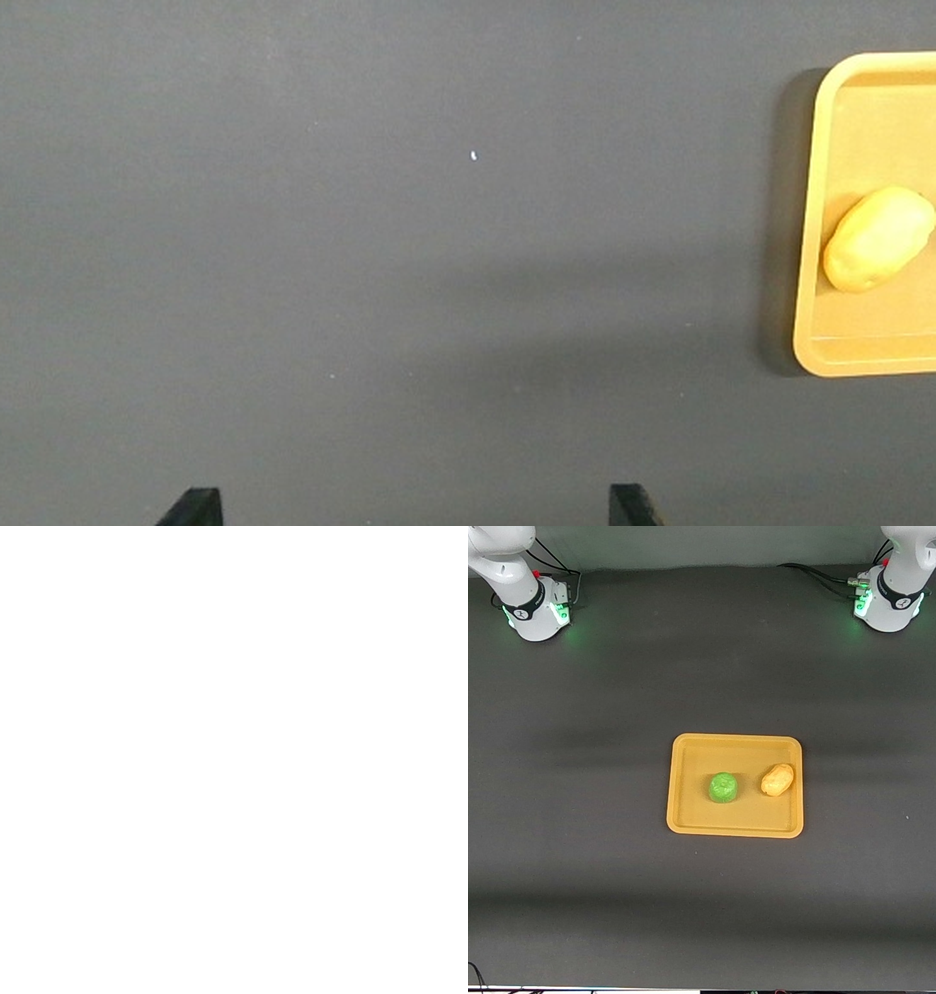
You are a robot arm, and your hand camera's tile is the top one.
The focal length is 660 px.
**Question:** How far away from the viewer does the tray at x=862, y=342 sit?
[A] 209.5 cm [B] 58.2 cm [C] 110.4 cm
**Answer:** [B]

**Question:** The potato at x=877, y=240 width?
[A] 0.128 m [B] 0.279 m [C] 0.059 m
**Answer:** [C]

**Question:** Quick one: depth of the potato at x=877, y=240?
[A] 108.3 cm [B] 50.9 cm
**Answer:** [B]

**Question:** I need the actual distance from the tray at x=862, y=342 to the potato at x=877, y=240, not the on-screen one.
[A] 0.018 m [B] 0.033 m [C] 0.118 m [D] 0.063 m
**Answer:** [C]

